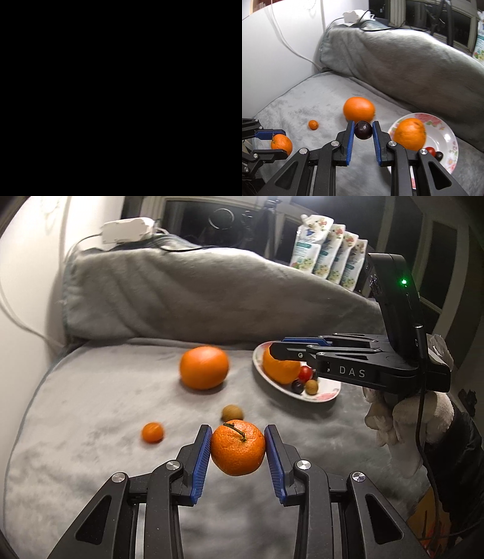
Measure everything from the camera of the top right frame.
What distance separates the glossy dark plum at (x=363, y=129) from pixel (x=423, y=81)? 17.0 centimeters
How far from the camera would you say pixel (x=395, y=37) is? 19.9 centimeters
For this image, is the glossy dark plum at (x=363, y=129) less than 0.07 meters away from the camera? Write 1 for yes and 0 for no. 0
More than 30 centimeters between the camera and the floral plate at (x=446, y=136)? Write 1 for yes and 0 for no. 0
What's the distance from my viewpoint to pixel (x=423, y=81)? 19.5 centimeters
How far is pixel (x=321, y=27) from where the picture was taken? 35.5 centimeters
